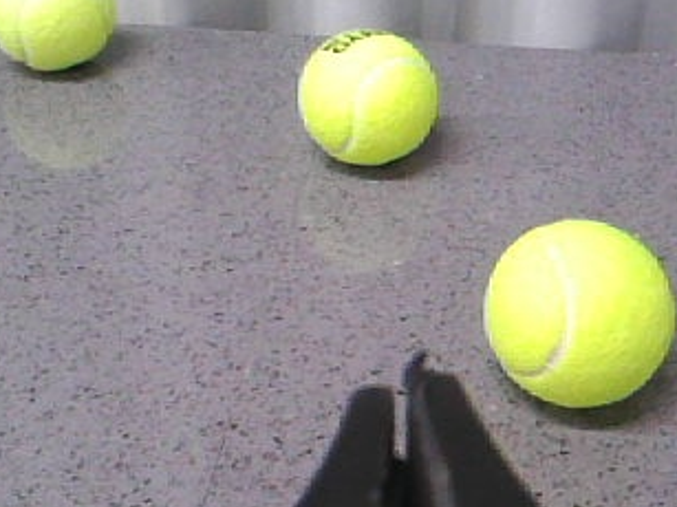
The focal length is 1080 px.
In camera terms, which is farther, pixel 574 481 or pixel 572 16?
pixel 572 16

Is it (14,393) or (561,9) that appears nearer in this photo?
(14,393)

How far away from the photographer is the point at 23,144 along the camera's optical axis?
1.813 ft

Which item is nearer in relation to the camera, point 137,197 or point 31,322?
point 31,322

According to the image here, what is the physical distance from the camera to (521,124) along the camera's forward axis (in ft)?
1.89

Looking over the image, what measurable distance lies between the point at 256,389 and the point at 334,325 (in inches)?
1.81

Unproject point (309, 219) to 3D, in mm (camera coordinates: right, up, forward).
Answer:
(-13, 16, 500)

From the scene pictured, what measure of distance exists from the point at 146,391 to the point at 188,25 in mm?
336

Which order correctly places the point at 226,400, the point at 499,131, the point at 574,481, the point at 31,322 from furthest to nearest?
the point at 499,131 → the point at 31,322 → the point at 226,400 → the point at 574,481

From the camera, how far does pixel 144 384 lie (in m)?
0.41

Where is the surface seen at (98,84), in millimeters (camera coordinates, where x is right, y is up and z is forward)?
(-134, 94, 607)

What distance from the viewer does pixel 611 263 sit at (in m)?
0.37

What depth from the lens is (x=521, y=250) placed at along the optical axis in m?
0.39

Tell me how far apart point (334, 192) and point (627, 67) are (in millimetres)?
226

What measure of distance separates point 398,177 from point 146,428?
19.4 cm

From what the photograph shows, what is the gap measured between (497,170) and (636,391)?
177mm

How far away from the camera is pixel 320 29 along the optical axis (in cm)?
68.5

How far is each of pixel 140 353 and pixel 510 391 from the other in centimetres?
14.1

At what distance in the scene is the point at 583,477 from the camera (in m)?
0.37

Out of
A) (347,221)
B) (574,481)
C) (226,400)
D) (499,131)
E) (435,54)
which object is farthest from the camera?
(435,54)

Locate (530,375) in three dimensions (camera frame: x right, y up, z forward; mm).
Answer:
(67, -42, 381)

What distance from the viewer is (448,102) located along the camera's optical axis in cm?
59.6

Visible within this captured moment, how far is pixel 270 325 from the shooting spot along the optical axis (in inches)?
17.28
